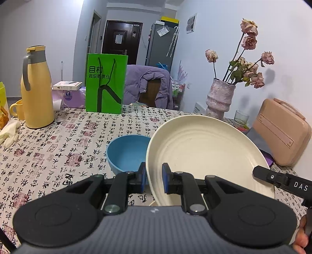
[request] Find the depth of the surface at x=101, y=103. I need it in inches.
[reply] 25.1
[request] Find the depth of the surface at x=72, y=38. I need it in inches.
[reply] 79.0
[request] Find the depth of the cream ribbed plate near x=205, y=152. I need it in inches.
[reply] 8.2
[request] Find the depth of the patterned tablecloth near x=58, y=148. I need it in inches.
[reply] 15.0
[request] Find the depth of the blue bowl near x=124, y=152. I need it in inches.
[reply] 15.2
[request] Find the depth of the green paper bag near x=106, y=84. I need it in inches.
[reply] 23.6
